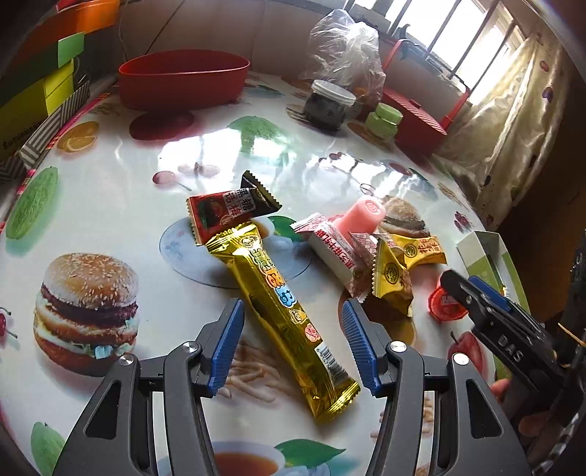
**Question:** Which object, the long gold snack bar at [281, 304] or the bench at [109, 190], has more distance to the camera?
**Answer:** The bench

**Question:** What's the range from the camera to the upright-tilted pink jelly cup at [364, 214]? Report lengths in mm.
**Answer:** 159 millimetres

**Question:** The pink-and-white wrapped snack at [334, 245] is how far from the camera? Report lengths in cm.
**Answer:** 15.8 centimetres

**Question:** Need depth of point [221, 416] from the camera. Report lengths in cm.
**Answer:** 9.6 centimetres

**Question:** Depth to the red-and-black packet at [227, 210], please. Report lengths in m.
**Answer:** 0.149 metres

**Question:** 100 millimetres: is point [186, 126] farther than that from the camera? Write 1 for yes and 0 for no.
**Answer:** 1

